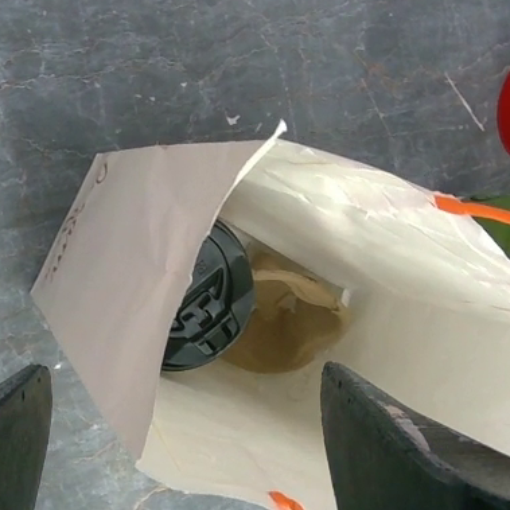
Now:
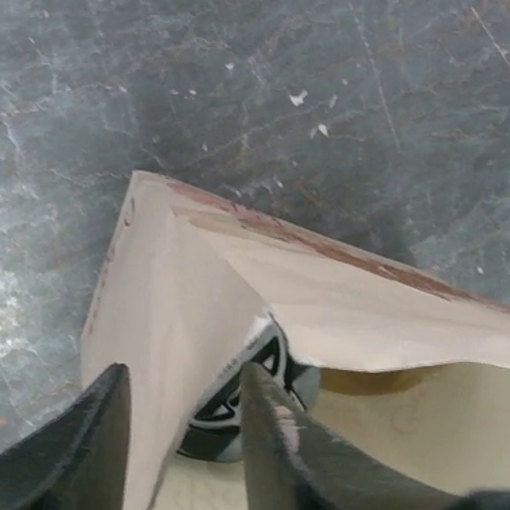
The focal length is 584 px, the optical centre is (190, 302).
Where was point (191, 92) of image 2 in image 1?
[151, 98]
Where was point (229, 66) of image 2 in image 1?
[183, 84]
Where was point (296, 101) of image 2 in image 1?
[231, 121]
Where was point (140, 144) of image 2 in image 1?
[105, 132]
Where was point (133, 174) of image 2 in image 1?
[96, 155]
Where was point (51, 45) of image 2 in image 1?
[45, 37]
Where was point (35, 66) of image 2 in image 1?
[28, 51]
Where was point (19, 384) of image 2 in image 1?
out of view
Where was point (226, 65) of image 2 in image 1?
[181, 83]
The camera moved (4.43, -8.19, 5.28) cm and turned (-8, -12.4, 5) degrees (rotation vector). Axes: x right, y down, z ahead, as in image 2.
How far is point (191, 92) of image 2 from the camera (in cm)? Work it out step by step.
In image 1: (151, 98)
Lens distortion: small
With the camera's turn undone = (151, 98) rotated by (8, 12.4, -5) degrees = (257, -2)
Shift in y = -2 - 92 = -94 px
Pixels from centre = -2 - 302 = -304 px
Depth = (focal length · move down - pixels from centre · move ahead) / shift = (584 · (-8.19) - (-304) · 5.28) / (-94) = (-4782.96 - (-1605.12)) / (-94) = -3177.84 / (-94) = 33.8 cm
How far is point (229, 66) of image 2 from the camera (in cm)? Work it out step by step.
In image 1: (183, 84)
Lens distortion: small
With the camera's turn undone = (183, 84) rotated by (8, 12.4, -5) degrees = (290, -24)
Shift in y = -24 - 66 = -90 px
Pixels from centre = -24 - 302 = -326 px
Depth = (focal length · move down - pixels from centre · move ahead) / shift = (584 · (-8.19) - (-326) · 5.28) / (-90) = (-4782.96 - (-1721.28)) / (-90) = -3061.68 / (-90) = 34.0 cm
